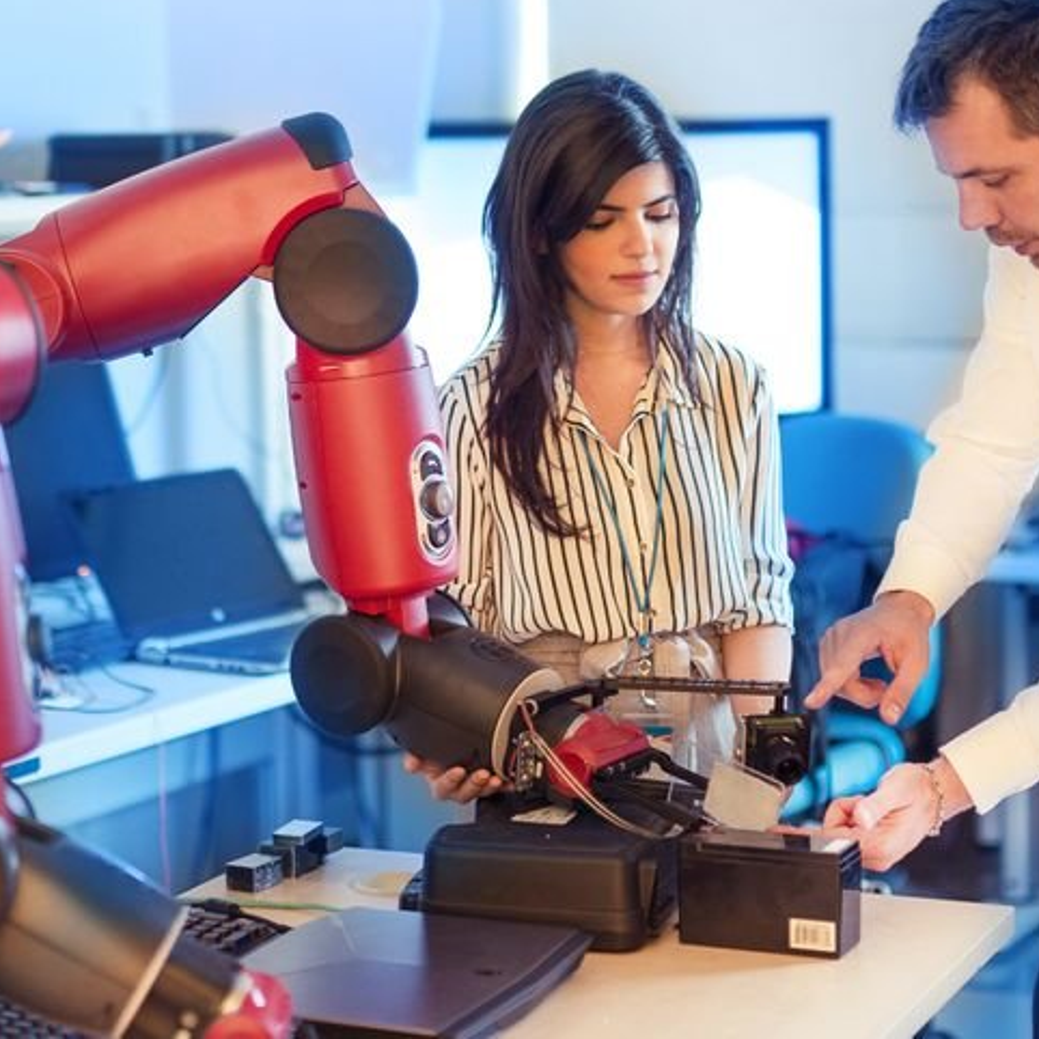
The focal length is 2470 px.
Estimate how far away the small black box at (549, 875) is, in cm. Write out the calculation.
Edges: (426, 846), (674, 904)
Physical size ≈ 19.0 cm
Size in pixels = √((674 - 426)² + (904 - 846)²) = 255 px
Distance = focal length · physical size / size in pixels = 2470 · 19.0 / 255 = 184.0 cm
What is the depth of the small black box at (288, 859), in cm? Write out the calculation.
Edges: (256, 851), (328, 852)
Physical size ≈ 6.0 cm
Size in pixels = √((328 - 256)² + (852 - 851)²) = 72 px
Distance = focal length · physical size / size in pixels = 2470 · 6.0 / 72 = 205.8 cm
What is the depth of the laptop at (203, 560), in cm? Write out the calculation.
Edges: (76, 494), (285, 669)
Physical size ≈ 37.5 cm
Size in pixels = √((285 - 76)² + (669 - 494)²) = 273 px
Distance = focal length · physical size / size in pixels = 2470 · 37.5 / 273 = 339.3 cm
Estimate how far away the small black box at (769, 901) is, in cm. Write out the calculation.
Edges: (677, 882), (862, 900)
Physical size ≈ 13.7 cm
Size in pixels = √((862 - 677)² + (900 - 882)²) = 186 px
Distance = focal length · physical size / size in pixels = 2470 · 13.7 / 186 = 181.9 cm
